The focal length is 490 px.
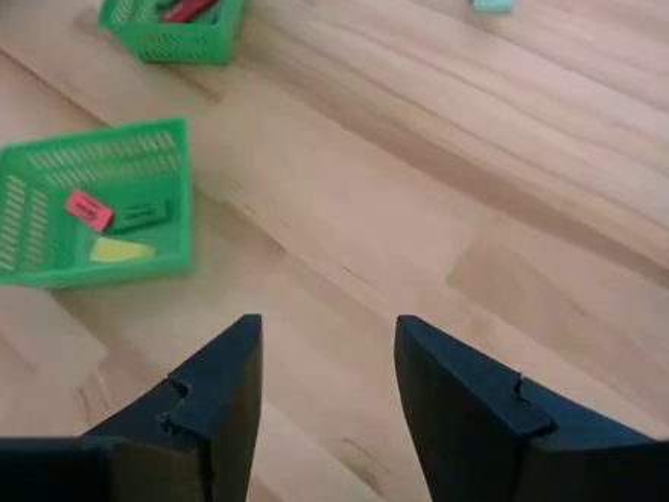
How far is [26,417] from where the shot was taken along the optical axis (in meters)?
0.334

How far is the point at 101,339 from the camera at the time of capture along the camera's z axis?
353 mm

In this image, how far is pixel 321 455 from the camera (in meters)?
0.317

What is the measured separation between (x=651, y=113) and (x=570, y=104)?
56 mm

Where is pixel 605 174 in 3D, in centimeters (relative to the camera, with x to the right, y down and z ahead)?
(19.6, -5.6, 37.7)

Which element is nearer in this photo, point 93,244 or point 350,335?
point 350,335

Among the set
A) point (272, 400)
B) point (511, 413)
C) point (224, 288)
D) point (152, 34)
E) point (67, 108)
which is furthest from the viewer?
point (67, 108)

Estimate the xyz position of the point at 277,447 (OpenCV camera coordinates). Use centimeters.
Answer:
(-3.8, 12.9, 32.0)

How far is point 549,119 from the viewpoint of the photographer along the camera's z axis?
0.397 metres

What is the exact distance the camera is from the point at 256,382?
0.090 metres

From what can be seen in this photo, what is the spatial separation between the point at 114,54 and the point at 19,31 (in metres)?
0.123

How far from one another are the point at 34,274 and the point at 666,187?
449 mm

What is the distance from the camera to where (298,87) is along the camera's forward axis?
0.425 m

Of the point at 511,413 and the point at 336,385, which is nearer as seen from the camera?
the point at 511,413

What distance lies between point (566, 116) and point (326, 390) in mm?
277

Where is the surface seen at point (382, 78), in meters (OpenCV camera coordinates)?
(0.039, -0.146, 0.422)

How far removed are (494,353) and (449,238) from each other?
86mm

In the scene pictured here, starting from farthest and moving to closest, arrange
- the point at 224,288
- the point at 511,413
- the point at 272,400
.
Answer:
the point at 224,288, the point at 272,400, the point at 511,413

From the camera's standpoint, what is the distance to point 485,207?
0.373m

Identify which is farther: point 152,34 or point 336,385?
point 152,34

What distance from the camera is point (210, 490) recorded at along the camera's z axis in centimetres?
5.9

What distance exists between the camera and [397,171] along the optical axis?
1.276 feet

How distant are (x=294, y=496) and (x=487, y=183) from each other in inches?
10.15
